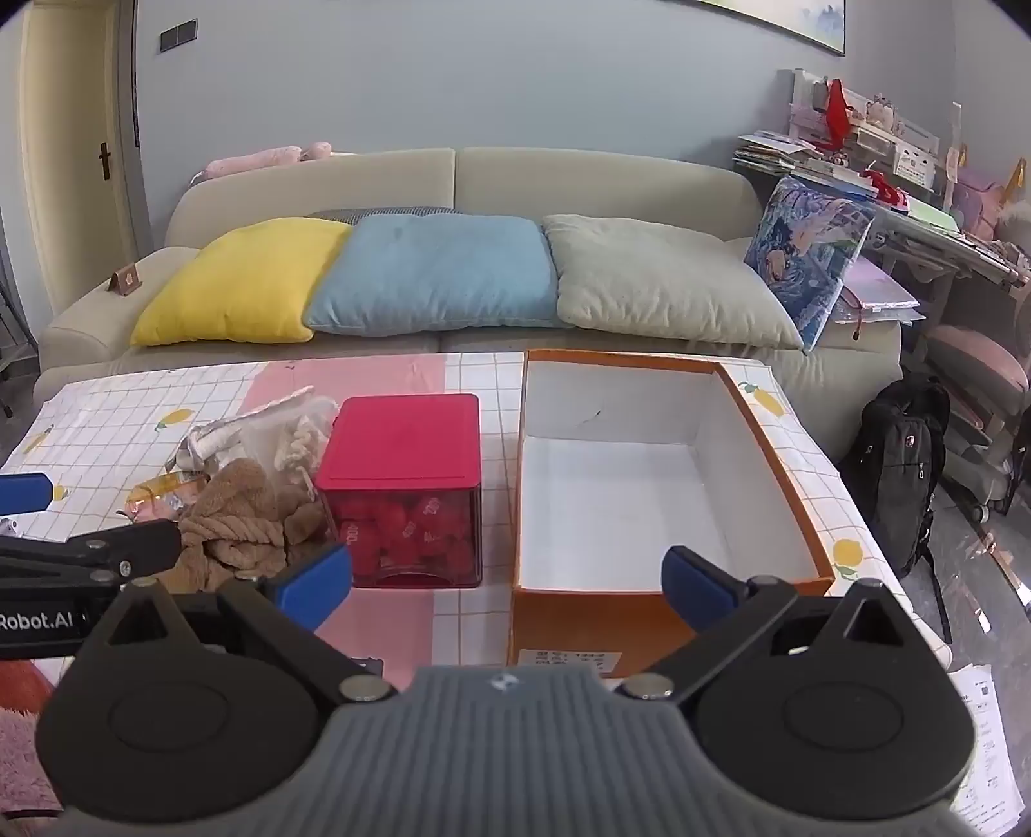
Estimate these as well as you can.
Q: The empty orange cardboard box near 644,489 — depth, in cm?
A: roughly 49 centimeters
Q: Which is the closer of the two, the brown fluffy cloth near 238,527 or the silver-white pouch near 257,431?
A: the brown fluffy cloth
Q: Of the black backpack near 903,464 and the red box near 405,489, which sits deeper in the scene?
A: the black backpack
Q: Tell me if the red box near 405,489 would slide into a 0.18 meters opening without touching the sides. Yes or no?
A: yes
